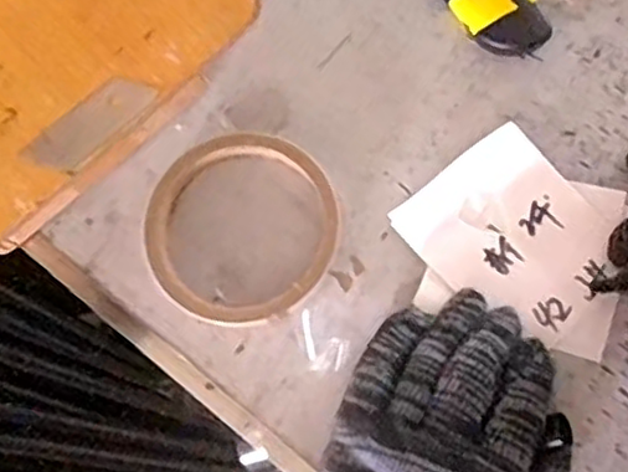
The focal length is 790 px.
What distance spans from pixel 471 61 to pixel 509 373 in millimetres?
162

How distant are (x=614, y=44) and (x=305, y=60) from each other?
164 mm

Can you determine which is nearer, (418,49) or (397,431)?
(397,431)

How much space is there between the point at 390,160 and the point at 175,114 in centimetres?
11.2

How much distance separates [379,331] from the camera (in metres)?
0.37

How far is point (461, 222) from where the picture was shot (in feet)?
1.25

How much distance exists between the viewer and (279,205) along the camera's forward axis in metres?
0.40

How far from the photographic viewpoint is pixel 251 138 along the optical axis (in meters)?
0.39

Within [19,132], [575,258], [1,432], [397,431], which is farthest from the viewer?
[1,432]

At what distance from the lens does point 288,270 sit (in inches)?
15.43

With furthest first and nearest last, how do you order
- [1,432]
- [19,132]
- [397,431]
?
[1,432], [397,431], [19,132]

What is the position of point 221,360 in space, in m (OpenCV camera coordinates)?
(-0.042, 0.058, 0.387)

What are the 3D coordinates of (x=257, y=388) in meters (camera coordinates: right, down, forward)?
(-0.025, 0.070, 0.382)

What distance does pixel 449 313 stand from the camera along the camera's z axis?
1.188ft

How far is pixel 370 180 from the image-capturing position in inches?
15.63

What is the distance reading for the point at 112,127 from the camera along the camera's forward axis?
0.29 m

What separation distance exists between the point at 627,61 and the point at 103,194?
277mm

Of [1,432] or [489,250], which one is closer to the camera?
[489,250]

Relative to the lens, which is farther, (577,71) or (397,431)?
(577,71)

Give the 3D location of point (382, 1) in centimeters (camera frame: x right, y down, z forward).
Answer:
(3.7, -12.5, 41.1)

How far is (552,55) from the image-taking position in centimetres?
39.5

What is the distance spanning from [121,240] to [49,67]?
0.397 feet

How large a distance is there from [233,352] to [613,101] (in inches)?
8.97
